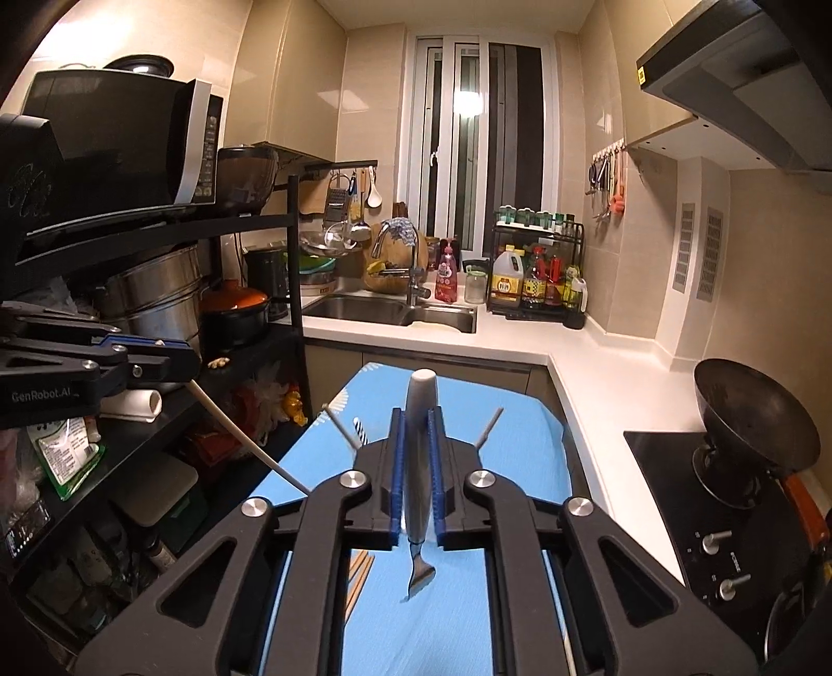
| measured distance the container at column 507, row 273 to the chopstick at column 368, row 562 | 114.4 cm |
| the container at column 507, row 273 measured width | 13.0 cm |
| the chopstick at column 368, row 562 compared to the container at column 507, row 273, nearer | the chopstick |
